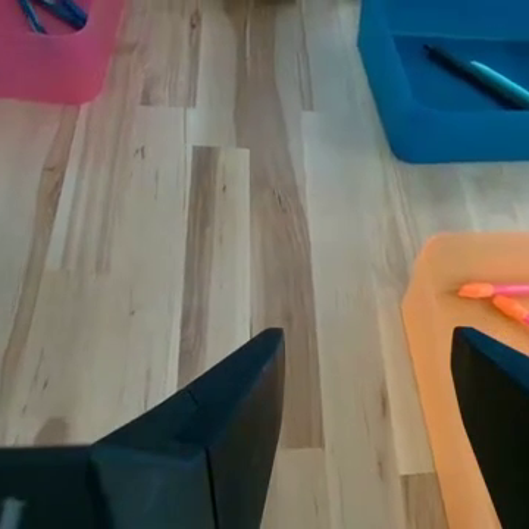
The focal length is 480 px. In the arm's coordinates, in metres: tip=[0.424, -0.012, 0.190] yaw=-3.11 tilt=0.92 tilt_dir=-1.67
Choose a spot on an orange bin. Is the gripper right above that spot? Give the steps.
Orange bin: pixel (475, 444)
Spot straight below the gripper: (289, 473)
Gap right in the image ≈ 0.017 m
Gap up in the image ≈ -0.023 m (as if seen from straight overhead; perspective puts the point's pixel above the landing spot)
Image right, in the arm's axes = (cos(yaw), sin(yaw)) = (cos(-3.11), sin(-3.11)) = (-1.000, -0.032)
Image up, in the arm's axes = (-sin(yaw), cos(yaw)) = (0.032, -1.000)
Move = gap right × image right + gap up × image up = 0.017 × (-1.000, -0.032) + (-0.023) × (0.032, -1.000) = (-0.018, 0.022) m
New position = tip + move = (0.424, -0.012) + (-0.018, 0.022) = (0.406, 0.010) m
Distance to move = √((-0.018)² + 0.022²) = 0.028 m
Lined up (within 0.02 m)? 0.028 ≥ 0.02, so no
